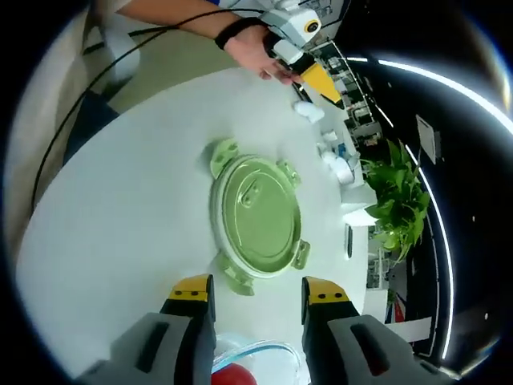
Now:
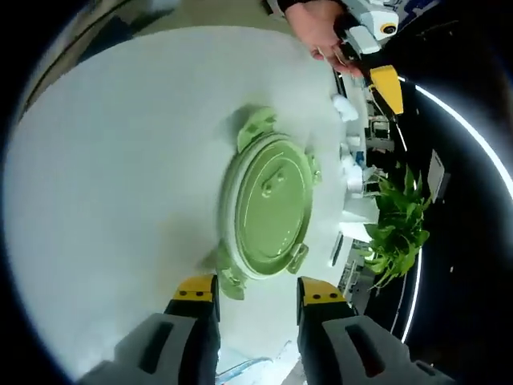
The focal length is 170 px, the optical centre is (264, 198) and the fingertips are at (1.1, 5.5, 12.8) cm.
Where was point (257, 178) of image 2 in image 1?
[237, 195]
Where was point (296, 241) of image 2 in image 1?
[294, 239]
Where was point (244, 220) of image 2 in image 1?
[236, 230]
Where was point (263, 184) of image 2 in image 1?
[242, 198]
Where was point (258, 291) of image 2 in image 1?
[267, 287]
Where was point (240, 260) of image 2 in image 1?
[240, 262]
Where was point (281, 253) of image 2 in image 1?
[281, 252]
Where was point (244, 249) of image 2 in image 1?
[241, 252]
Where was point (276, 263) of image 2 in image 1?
[279, 261]
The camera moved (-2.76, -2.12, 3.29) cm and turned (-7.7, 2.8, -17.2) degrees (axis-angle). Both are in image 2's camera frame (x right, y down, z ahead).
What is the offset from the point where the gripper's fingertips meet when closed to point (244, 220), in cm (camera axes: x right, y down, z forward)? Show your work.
Same point in image 1: (236, 230)
Lens distortion: small
Without the rotation = (236, 230) rotated by (7.7, -2.8, 17.2) degrees = (223, 196)
Shift in y = 196 - 220 = -24 px
Pixels from centre = 196 - 198 = -2 px
Depth = (focal length · move down - pixels from centre · move ahead) / shift = (170 · (-2.12) - (-2) · 3.29) / (-24) = (-360.4 - (-6.58)) / (-24) = -353.82 / (-24) = 14.7 cm
Right of the camera = (x - centre x) · depth / focal length = (244 - 264) · 14.7 / 170 = -1.7 cm
Down from the camera = (y - centre y) · depth / focal length = (220 - 198) · 14.7 / 170 = 1.9 cm
From the fingertips = (right, down, depth) - fingertips = (-1.7, 1.9, 14.7) - (1.1, 5.5, 12.8) = (-2.8, -3.6, 1.9) cm
Would the fingertips close on that exact spot? no
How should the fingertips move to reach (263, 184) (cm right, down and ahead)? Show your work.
Same point in image 1: (242, 198)
Lens distortion: small
Without the rotation = (242, 198) rotated by (7.7, -2.8, 17.2) degrees = (238, 167)
Shift in x = 238 - 263 = -25 px
Pixels from centre = 238 - 264 = -26 px
Depth = (focal length · move right - pixels from centre · move ahead) / shift = (170 · (-2.76) - (-26) · 3.29) / (-25) = (-469.2 - (-85.54)) / (-25) = -383.66 / (-25) = 15.3 cm
Right of the camera = (x - centre x) · depth / focal length = (263 - 264) · 15.3 / 170 = -0.1 cm
Down from the camera = (y - centre y) · depth / focal length = (184 - 198) · 15.3 / 170 = -1.3 cm
From the fingertips = (right, down, depth) - fingertips = (-0.1, -1.3, 15.3) - (1.1, 5.5, 12.8) = (-1.2, -6.8, 2.5) cm
Would the fingertips close on that exact spot? no
